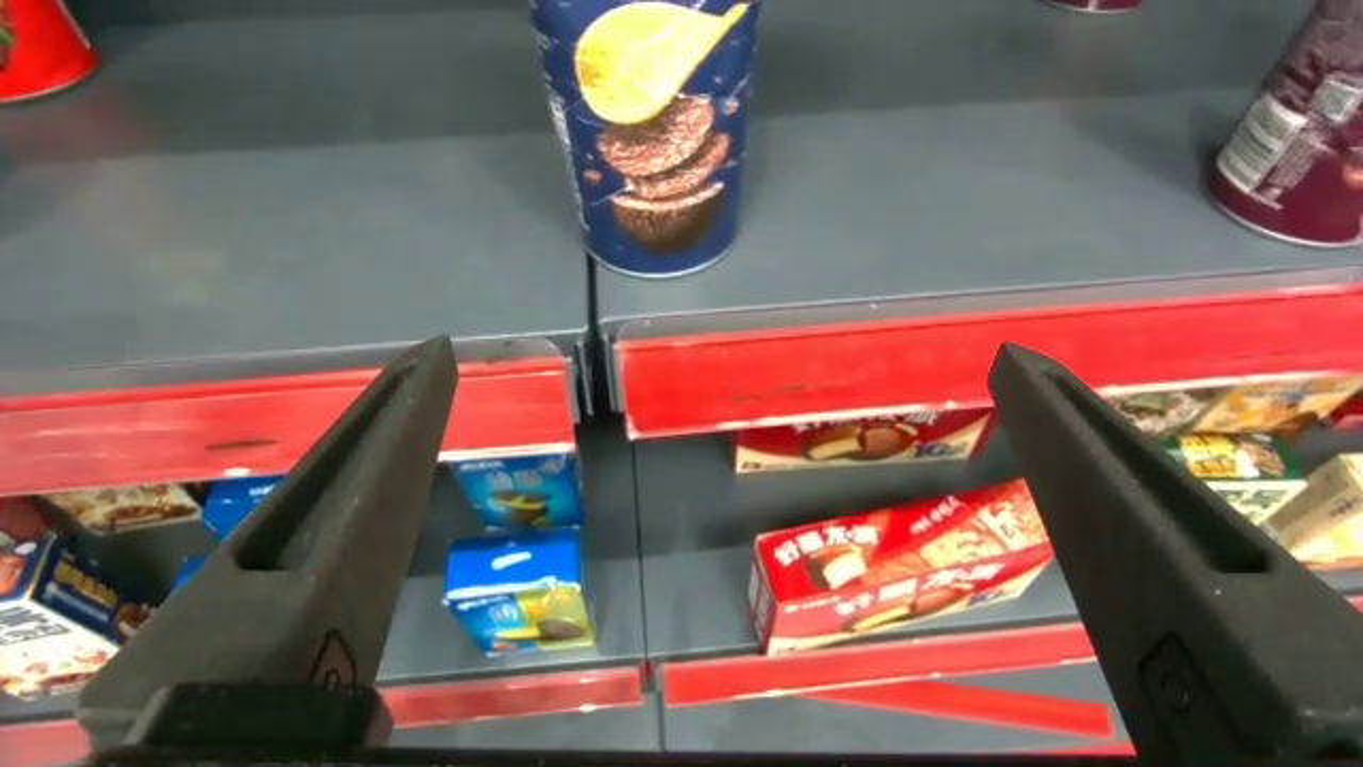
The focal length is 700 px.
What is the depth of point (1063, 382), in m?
0.109
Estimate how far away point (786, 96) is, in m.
0.352
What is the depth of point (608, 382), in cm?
26.9
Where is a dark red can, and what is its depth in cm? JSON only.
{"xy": [1300, 128], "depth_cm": 25.5}
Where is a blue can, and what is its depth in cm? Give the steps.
Position in the image: (648, 128)
Endpoints: (563, 139), (744, 139)
Size in pixels = 744 - 563 = 181 px
Physical size ≈ 6.3 cm
Distance = focal length * physical size / size in pixels = 700 * 6.3 / 181 = 24.4 cm
